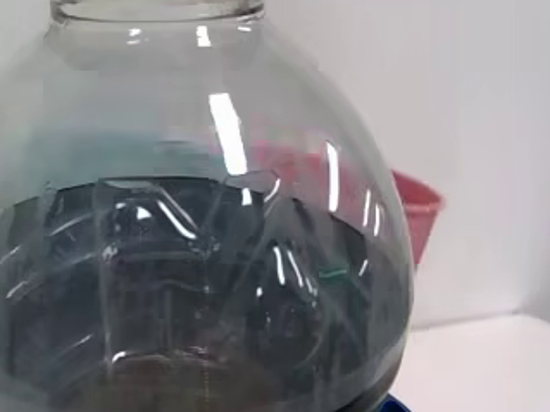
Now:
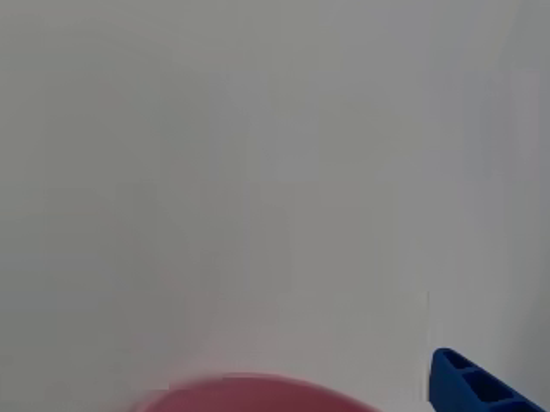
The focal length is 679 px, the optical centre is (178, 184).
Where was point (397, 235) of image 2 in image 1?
[461, 95]
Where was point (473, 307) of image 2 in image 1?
[520, 191]
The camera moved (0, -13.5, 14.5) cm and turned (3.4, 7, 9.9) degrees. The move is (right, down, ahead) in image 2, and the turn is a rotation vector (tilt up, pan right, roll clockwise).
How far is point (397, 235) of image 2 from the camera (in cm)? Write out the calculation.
Same point in image 1: (461, 95)
Lens distortion: small
Corrected for the turn = (461, 95) rotated by (-3.4, -7, -9.9) degrees = (352, 100)
Parallax in y = 100 - 235 = -135 px
Pixels from centre = 100 - 184 = -84 px
Depth = (focal length · move down - pixels from centre · move ahead) / parallax = (679 · (-13.5) - (-84) · 14.5) / (-135) = (-9166.5 - (-1218)) / (-135) = -7948.5 / (-135) = 58.9 cm
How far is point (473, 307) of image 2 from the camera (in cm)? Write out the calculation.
Same point in image 1: (520, 191)
Lens distortion: small
Corrected for the turn = (520, 191) rotated by (-3.4, -7, -9.9) degrees = (422, 181)
Parallax in y = 181 - 307 = -126 px
Pixels from centre = 181 - 184 = -3 px
Depth = (focal length · move down - pixels from centre · move ahead) / parallax = (679 · (-13.5) - (-3) · 14.5) / (-126) = (-9166.5 - (-43.5)) / (-126) = -9123 / (-126) = 72.4 cm
